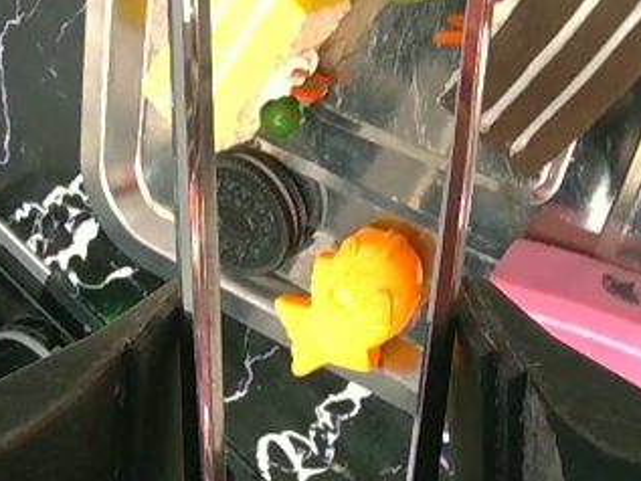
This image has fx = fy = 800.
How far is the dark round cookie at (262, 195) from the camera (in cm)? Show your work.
Real size ≈ 4.2 cm
Endpoints: (261, 151), (265, 272)
Size in the image = √((265 − 261)² + (272 − 151)²) = 121 px
Depth = focal length × real size / size in the image = 800 × 4.2 / 121 = 27.8 cm
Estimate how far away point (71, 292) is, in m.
0.361
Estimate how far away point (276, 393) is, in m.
0.319
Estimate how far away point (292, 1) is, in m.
0.221
